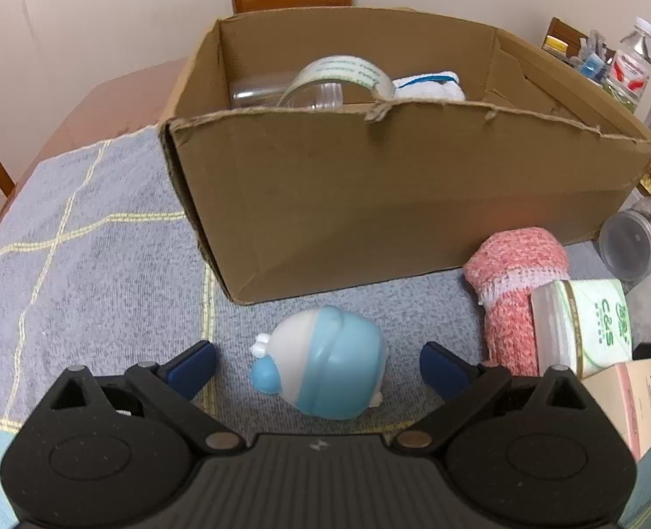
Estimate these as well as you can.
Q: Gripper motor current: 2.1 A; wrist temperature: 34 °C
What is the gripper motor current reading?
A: The gripper motor current is 2.1 A.
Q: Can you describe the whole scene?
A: A black two-fingered gripper points at a small light blue and white toy on a grey-blue cloth with yellow lines. Behind the toy is a brown cardboard box with a few items in it, and to the right are a pink knitted item, a white and green package and other clutter.
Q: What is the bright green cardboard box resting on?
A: The cardboard box is brown, not green, and it rests on a grey-blue cloth with yellow stitched lines.
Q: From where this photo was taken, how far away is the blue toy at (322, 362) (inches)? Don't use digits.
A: four inches
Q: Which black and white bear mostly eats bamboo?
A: The giant panda
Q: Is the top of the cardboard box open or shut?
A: Open
